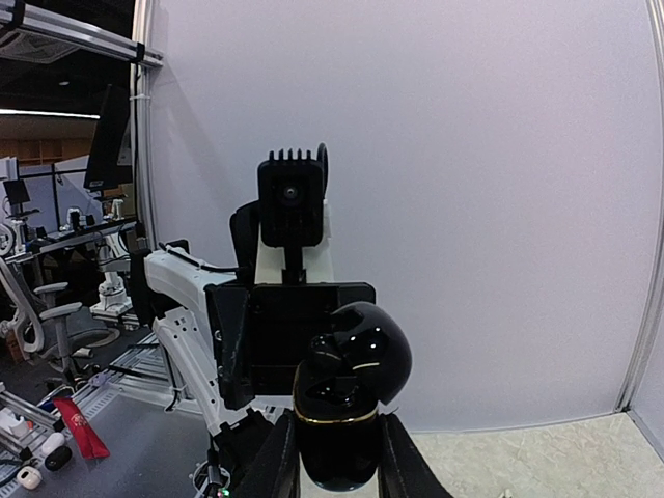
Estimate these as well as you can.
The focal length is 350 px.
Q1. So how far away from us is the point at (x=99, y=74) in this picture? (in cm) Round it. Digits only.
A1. 355

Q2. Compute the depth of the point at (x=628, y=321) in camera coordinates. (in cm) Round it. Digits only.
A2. 54

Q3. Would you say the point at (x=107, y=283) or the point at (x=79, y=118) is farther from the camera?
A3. point at (x=79, y=118)

